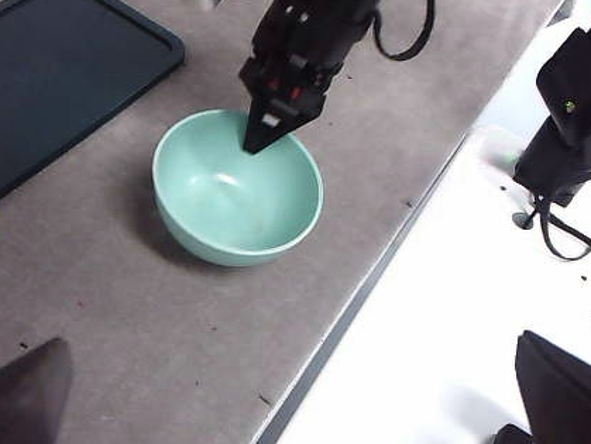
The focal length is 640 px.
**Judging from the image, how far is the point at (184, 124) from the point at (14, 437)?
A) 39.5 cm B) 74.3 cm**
A

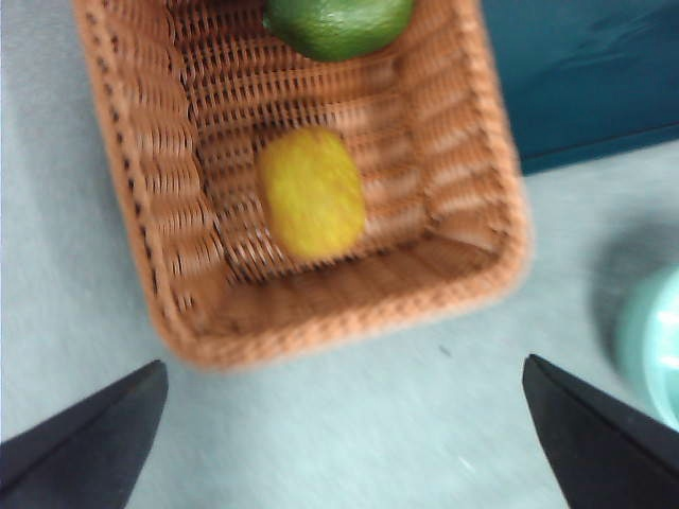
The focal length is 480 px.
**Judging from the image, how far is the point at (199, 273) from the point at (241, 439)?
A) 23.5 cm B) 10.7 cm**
B

